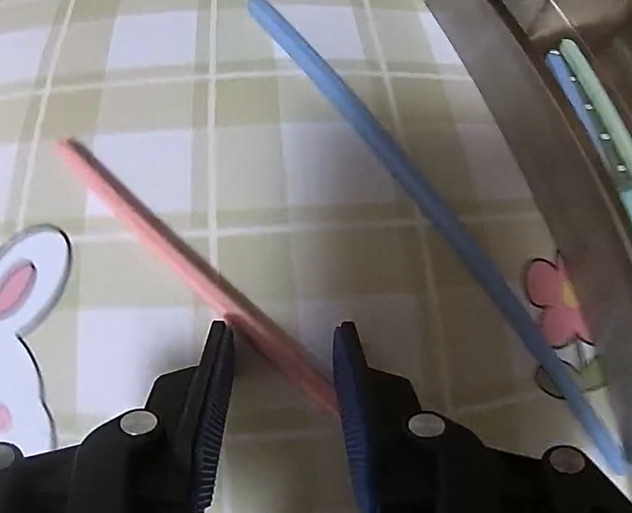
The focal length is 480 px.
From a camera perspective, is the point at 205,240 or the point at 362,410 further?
the point at 205,240

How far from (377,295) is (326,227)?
26 mm

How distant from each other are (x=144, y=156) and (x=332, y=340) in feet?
0.28

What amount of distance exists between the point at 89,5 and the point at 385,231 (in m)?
0.16

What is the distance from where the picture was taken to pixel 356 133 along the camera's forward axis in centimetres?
15.9

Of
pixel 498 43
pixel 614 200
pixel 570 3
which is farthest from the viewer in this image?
pixel 570 3

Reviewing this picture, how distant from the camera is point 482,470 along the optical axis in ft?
0.23

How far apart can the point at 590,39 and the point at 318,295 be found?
7.43 inches

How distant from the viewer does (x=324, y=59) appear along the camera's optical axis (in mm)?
165

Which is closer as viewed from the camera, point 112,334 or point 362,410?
point 362,410

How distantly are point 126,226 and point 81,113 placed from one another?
0.05 m

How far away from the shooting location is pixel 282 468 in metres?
0.12

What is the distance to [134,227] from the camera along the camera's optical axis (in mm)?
139

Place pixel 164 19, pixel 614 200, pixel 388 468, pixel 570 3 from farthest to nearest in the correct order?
pixel 570 3, pixel 164 19, pixel 614 200, pixel 388 468

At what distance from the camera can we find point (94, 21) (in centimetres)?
16.5

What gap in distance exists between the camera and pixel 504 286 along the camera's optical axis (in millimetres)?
147

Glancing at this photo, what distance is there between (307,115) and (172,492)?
0.13 meters

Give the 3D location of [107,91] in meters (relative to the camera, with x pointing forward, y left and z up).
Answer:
(0.154, 0.076, 0.060)

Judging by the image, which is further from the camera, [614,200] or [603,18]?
[603,18]

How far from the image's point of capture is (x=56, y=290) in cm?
12.9

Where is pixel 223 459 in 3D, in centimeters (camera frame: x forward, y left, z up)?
(12.1, 2.4, -5.6)

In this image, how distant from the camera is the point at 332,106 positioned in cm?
16.2

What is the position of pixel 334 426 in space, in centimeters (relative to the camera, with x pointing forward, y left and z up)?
(12.8, -0.6, -4.8)
